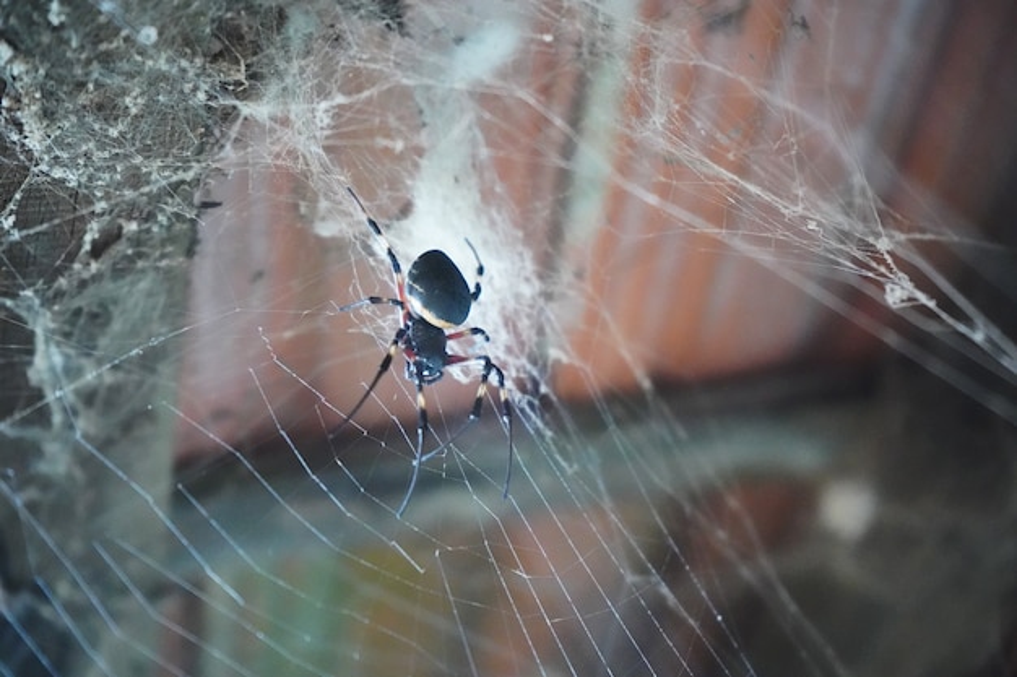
What is the depth value of the black spider?

In camera coordinates, the black spider has a depth of 0.249 metres.

Where along the depth axis is the spot at pixel (986, 65), counting from the camera?

The scene depth at the spot at pixel (986, 65) is 0.256 metres.

Give me the depth of the spot at pixel (865, 405).

The spot at pixel (865, 405) sits 0.291 metres from the camera.

how far away is the spot at pixel (359, 270) from the black spider seen at (429, 340)

The distance separating the black spider seen at (429, 340) and the spot at pixel (359, 270) is roughly 0.024 metres.

Find the distance between the spot at pixel (403, 36) and the camera.

Along the camera's viewing axis, the spot at pixel (403, 36) is 0.241 metres out.

